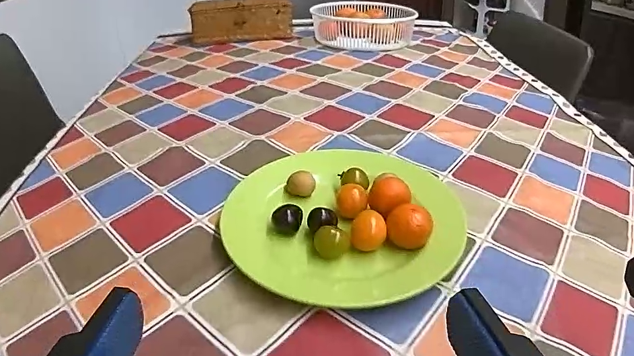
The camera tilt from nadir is 57 deg.
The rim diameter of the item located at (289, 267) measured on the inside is 19.7 centimeters.
